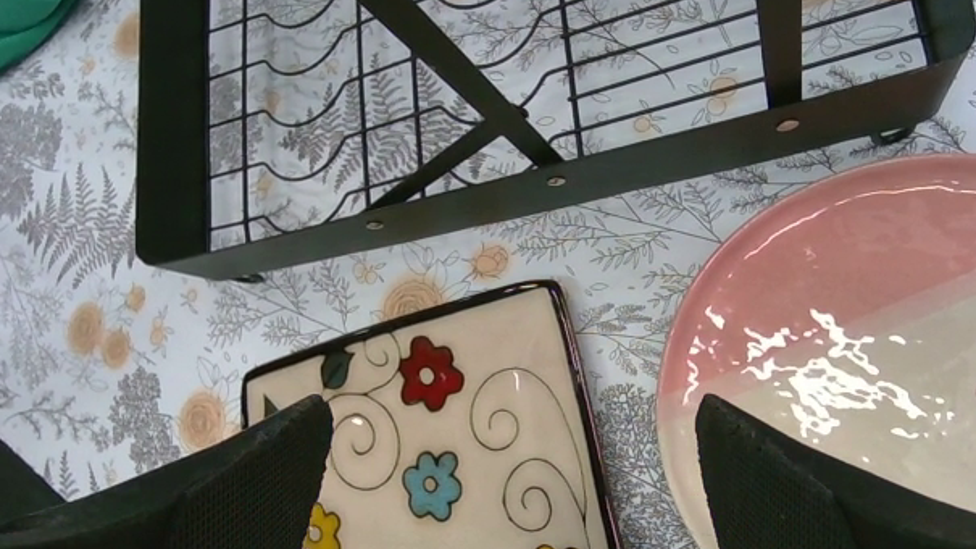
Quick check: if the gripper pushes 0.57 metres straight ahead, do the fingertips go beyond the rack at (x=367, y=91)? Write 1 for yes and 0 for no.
1

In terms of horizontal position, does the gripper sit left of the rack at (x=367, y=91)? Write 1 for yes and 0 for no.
0

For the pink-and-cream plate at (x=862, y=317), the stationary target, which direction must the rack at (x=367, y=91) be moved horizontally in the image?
Right.

